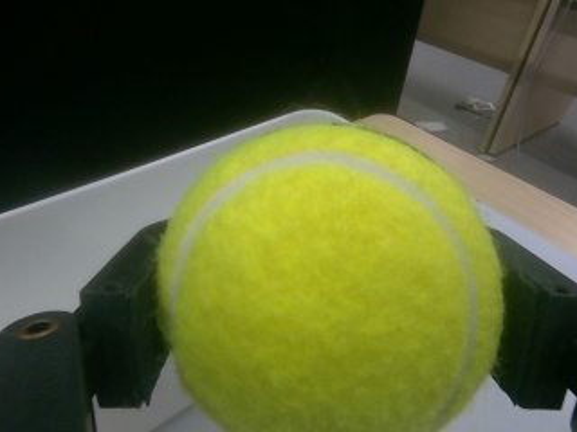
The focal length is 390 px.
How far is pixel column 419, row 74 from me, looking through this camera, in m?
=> That's 2.272 m.
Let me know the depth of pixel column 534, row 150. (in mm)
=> Roughly 1695 mm from the viewpoint.
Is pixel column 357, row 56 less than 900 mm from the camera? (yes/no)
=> no
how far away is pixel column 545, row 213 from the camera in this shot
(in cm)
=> Maybe 38.1 cm.
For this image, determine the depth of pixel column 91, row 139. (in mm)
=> 1095 mm or so.
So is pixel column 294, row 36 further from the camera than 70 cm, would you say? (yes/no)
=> yes
